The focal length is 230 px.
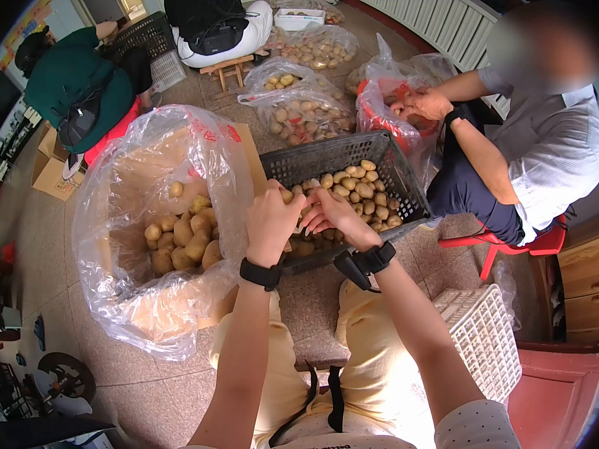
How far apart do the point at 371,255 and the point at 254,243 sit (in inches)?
6.42

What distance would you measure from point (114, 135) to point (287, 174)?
2.639ft

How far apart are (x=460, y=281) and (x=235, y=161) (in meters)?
1.000

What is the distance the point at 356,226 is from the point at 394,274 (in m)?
0.089

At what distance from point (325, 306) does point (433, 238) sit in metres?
0.548

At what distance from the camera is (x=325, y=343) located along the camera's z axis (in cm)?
76.0

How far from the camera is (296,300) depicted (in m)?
0.812

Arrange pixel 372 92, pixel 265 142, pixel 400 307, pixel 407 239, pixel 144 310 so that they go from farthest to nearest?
1. pixel 265 142
2. pixel 407 239
3. pixel 372 92
4. pixel 144 310
5. pixel 400 307

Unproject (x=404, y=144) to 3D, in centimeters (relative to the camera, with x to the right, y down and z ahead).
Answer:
(37.7, -28.9, 73.2)

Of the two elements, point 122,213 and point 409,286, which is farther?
point 122,213

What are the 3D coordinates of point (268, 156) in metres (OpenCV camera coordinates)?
(-0.094, -0.207, 0.672)

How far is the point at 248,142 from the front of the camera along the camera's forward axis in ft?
1.775

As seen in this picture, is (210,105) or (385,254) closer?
(385,254)

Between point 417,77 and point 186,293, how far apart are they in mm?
1113

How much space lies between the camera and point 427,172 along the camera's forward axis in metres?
0.918

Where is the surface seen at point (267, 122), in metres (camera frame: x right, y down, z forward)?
(-0.144, -0.470, 0.980)

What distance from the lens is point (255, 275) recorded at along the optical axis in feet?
0.928

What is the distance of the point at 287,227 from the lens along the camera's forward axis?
30.9cm

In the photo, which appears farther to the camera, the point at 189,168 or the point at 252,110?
the point at 252,110

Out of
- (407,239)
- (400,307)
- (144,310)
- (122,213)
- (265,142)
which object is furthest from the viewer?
(265,142)

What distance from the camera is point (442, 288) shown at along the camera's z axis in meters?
0.818

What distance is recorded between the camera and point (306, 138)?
0.951m

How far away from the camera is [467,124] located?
397 millimetres
